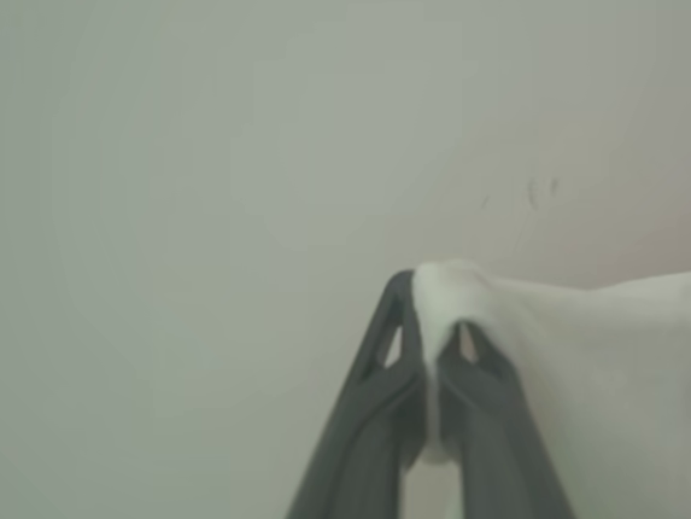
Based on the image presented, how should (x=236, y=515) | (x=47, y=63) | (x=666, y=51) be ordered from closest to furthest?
(x=666, y=51) → (x=47, y=63) → (x=236, y=515)

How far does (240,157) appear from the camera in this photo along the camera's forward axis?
11.35 inches

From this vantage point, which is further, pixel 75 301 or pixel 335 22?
pixel 75 301

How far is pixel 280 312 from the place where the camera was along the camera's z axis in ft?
1.021

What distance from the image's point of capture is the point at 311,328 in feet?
1.025

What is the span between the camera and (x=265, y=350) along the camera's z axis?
0.319 metres

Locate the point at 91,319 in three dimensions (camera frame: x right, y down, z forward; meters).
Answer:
(-0.124, 0.029, 0.322)

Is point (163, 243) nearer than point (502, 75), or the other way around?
point (502, 75)

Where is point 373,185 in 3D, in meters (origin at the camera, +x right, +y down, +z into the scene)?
(0.014, -0.036, 0.285)

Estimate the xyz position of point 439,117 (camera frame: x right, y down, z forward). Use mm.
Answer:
(44, -66, 272)

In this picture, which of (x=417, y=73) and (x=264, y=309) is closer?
(x=417, y=73)

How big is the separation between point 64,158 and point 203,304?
0.092 meters

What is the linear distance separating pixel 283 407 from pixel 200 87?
16.7cm

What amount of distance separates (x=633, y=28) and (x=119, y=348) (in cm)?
29.6

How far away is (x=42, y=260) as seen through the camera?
314mm

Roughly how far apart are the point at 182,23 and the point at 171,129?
47 millimetres

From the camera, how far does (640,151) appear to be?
0.265m

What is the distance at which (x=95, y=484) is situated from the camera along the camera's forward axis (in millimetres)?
355

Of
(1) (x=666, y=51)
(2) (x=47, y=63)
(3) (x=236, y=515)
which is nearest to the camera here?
(1) (x=666, y=51)

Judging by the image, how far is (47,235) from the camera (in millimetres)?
310

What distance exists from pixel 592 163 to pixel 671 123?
4.2cm

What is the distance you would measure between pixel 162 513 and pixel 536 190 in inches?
10.80

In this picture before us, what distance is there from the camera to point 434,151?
0.277 meters
